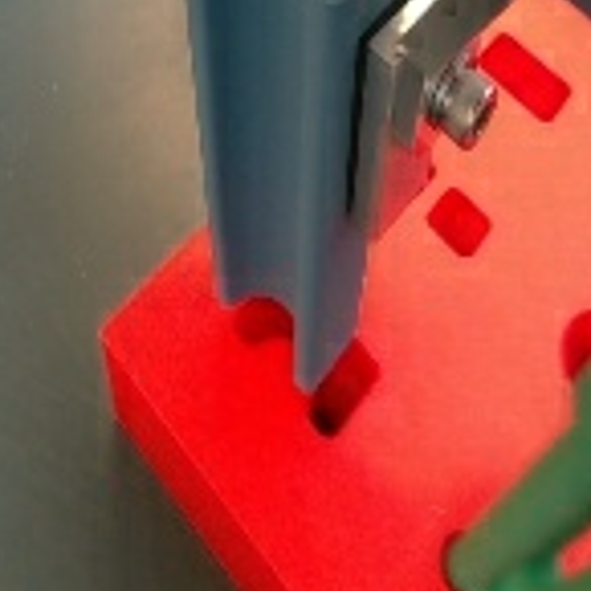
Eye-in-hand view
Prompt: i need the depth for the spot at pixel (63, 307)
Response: That's 24.8cm.

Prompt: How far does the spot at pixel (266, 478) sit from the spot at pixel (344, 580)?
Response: 2.9cm

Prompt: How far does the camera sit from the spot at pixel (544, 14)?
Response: It's about 27.8cm away.

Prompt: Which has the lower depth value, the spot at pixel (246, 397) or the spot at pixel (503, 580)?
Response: The spot at pixel (503, 580) is nearer.

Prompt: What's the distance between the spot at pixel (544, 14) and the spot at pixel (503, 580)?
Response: approx 19.5cm

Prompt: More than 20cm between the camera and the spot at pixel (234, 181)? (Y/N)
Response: N

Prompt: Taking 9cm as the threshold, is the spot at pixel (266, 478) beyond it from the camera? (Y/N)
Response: Y

